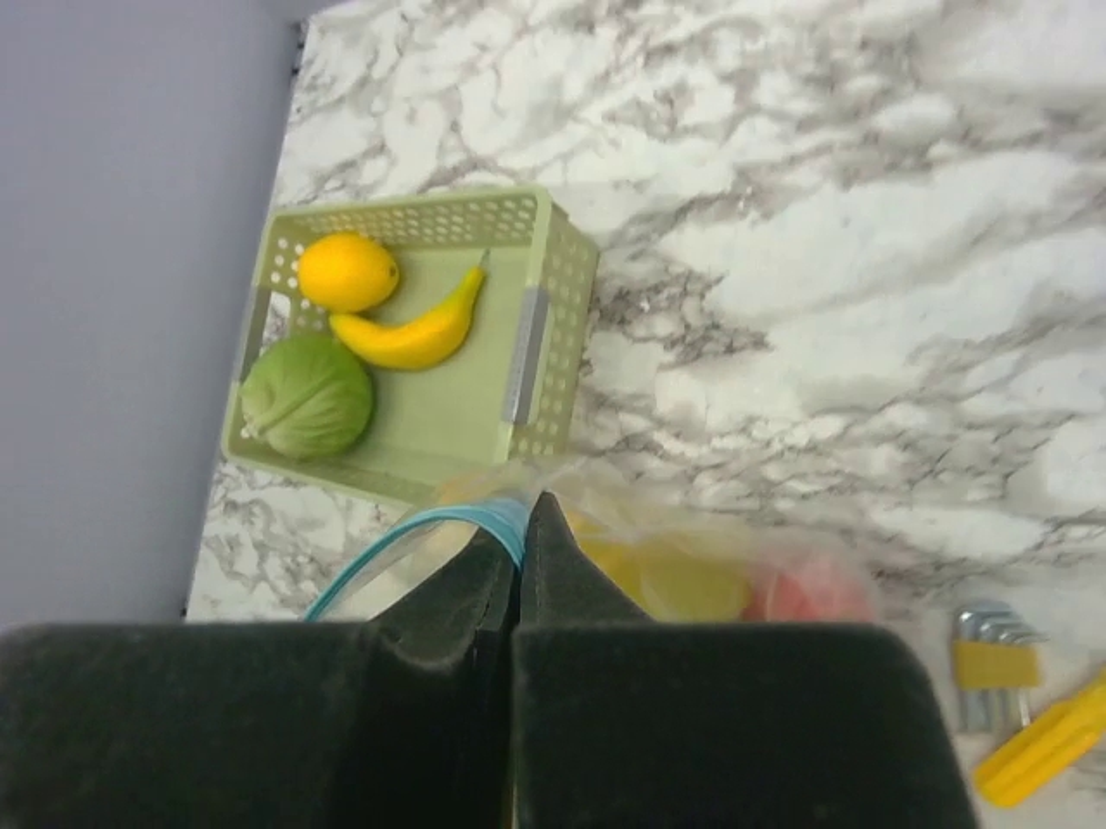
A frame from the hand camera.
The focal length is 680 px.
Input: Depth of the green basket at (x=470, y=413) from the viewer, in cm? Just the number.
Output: 51.7
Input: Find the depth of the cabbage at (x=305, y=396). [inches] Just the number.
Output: 20.3
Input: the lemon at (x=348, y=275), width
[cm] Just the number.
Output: 7.9
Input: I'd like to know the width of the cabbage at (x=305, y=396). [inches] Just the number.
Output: 3.8
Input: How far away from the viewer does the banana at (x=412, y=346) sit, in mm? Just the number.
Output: 516
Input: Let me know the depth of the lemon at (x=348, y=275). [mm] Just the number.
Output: 536
